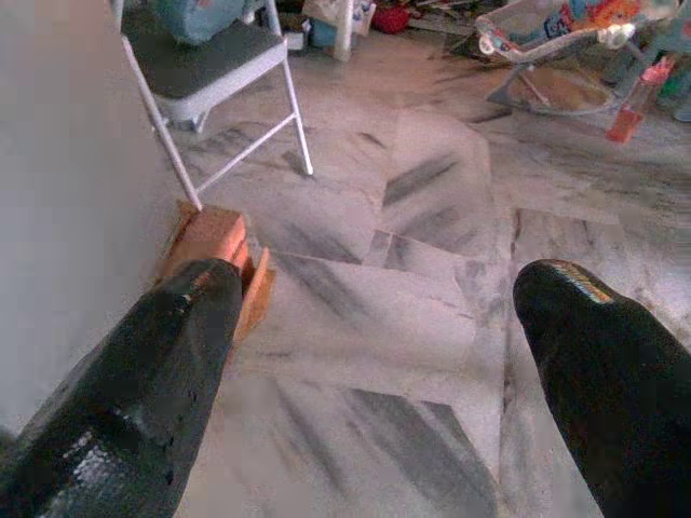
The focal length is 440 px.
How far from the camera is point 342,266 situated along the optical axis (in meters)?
1.06

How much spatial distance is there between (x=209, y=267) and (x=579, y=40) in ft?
5.81

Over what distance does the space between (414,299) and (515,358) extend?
0.814 ft

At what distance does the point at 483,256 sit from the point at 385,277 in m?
0.27

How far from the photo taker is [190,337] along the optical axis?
7.0cm

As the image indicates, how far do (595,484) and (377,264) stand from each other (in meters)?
1.00

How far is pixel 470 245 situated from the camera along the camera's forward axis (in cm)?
114.0

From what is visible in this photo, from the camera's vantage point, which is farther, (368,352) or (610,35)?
(610,35)

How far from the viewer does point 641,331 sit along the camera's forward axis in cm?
6.9

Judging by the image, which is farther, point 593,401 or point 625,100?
point 625,100

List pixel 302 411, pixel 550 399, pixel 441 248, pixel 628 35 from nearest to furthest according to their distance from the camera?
pixel 550 399, pixel 302 411, pixel 441 248, pixel 628 35

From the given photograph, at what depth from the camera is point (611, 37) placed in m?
1.45

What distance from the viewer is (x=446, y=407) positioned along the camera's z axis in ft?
2.78

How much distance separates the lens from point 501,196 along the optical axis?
129.0 centimetres

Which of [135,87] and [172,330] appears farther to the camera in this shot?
[135,87]

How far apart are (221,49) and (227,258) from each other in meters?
0.45

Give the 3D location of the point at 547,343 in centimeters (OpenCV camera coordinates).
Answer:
(4.0, 1.8, 8.8)

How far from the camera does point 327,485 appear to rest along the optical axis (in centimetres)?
74.7

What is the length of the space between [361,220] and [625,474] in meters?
1.12

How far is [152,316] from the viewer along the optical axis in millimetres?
70

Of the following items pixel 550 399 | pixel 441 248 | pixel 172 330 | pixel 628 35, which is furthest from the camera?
pixel 628 35

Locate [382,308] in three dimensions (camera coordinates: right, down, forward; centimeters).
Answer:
(8.3, 12.1, 98.8)

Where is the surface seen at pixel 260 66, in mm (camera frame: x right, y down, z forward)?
(-182, -404, 941)
